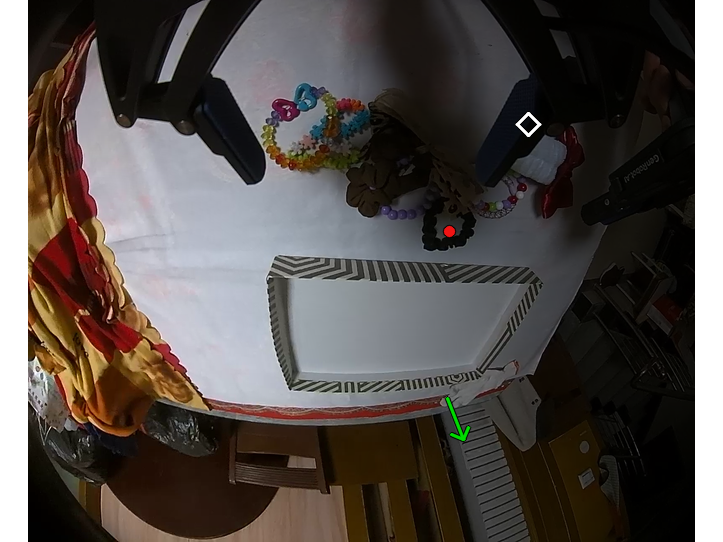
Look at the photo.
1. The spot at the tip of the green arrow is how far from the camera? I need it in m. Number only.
0.862
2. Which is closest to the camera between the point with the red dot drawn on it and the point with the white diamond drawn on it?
point with the white diamond drawn on it
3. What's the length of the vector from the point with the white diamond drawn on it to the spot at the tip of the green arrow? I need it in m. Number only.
1.216
